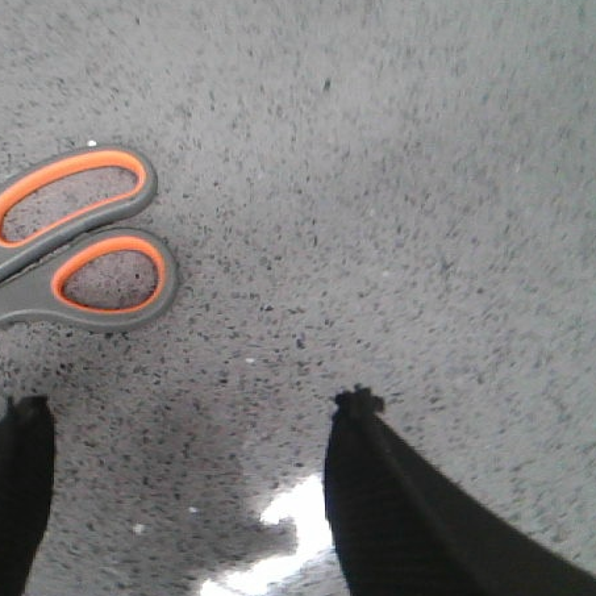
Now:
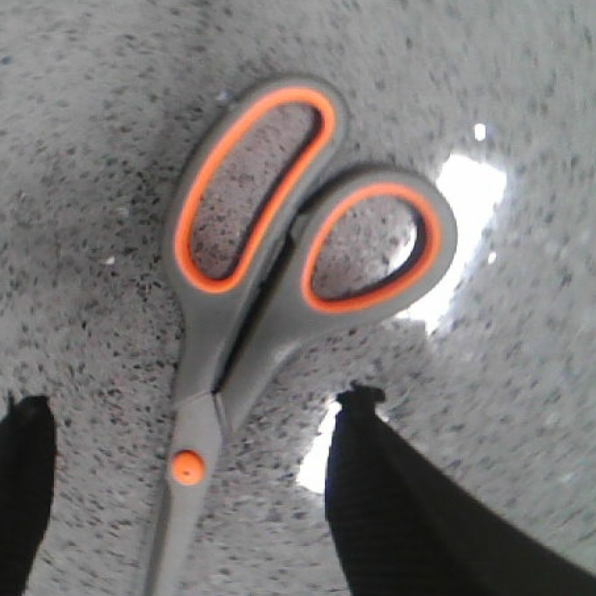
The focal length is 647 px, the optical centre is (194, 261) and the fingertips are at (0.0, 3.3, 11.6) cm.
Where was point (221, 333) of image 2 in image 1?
out of view
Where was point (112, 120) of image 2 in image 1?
[16, 116]
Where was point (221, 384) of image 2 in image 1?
out of view
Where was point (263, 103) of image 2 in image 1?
[109, 156]
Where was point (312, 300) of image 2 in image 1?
[56, 289]
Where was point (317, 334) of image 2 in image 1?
[44, 312]
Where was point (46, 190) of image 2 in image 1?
out of view
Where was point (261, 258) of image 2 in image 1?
[41, 241]
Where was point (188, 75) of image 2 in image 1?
[80, 121]
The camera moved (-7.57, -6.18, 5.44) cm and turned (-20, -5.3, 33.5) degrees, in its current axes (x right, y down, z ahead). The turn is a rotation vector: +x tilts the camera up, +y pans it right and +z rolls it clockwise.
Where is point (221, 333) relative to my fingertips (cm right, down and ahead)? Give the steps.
Match in image 1: out of view, so can't triangulate
Estimated depth ≈ 19.2 cm
Right of the camera = (x − centre x) × depth / focal length = (221 − 194) × 19.2 / 647 = 0.8 cm
Down from the camera = (y − centre y) × depth / focal length = (333 − 261) × 19.2 / 647 = 2.1 cm
Offset = (right, down, depth) − fingertips = (0.8, 2.1, 19.2) − (0.0, 3.3, 11.6) = (0.8, -1.2, 7.6) cm
Between the fingers? no
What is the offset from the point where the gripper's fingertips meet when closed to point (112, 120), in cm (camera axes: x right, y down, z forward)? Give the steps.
Match in image 1: (16, 116)
Lens distortion: small
Corrected for the turn = (16, 116) rotated by (20, 5.3, -33.5) degrees = (-63, -5)
Disparity in x = -63 − 112 = -175 px
Pixels from centre = -63 − 194 = -257 px
Depth = (focal length × move right − pixels from centre × move ahead) / disparity = (647 × (-7.57) − (-257) × 5.44) / (-175) = (-4897.79 − (-1398.08)) / (-175) = -3499.71 / (-175) = 20.0 cm
Right of the camera = (x − centre x) × depth / focal length = (112 − 194) × 20.0 / 647 = -2.5 cm
Down from the camera = (y − centre y) × depth / focal length = (120 − 261) × 20.0 / 647 = -4.4 cm
Offset = (right, down, depth) − fingertips = (-2.5, -4.4, 20.0) − (0.0, 3.3, 11.6) = (-2.5, -7.7, 8.4) cm
Between the fingers? no
